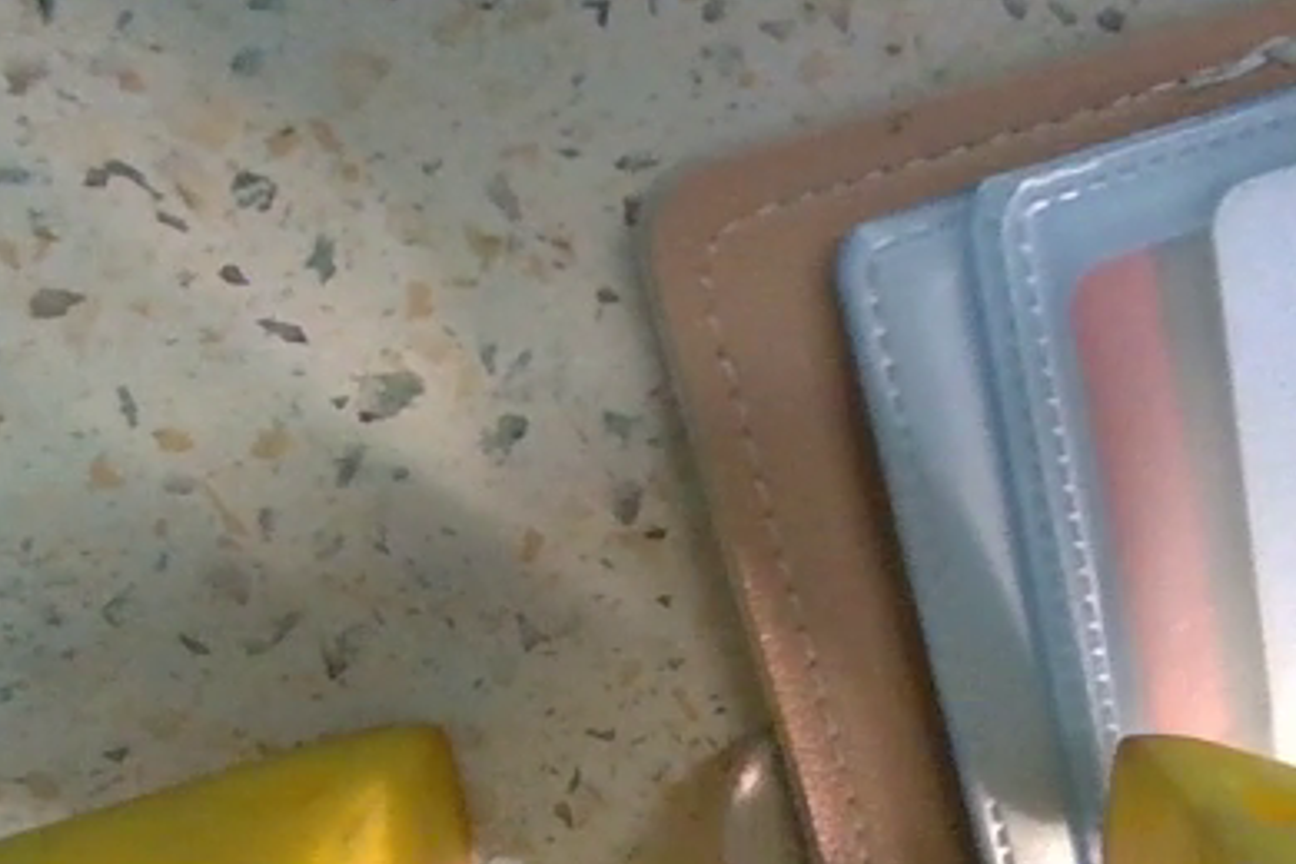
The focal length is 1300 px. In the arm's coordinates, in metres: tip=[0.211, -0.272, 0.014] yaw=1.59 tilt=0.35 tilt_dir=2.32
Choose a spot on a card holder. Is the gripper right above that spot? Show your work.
Card holder: pixel (779, 530)
Going straight down, the gripper lands at: (769, 789)
Error right in the image: about 0.000 m
Error up in the image: about 0.021 m
Image right, in the arm's axes = (cos(yaw), sin(yaw)) = (cos(1.59), sin(1.59)) = (-0.019, 1.000)
Image up, in the arm's axes = (-sin(yaw), cos(yaw)) = (-1.000, -0.019)
Move = error right * image right + error up * image up = 0.000 * (-0.019, 1.000) + 0.021 * (-1.000, -0.019) = (-0.021, 0.000) m
New position = tip + move = (0.211, -0.272) + (-0.021, 0.000) = (0.190, -0.272) m
Length of the move = sqrt((-0.021)^2 + 0.000^2) = 0.021 m
Lined up (within 0.02 m)? 0.021 >= 0.02, so no
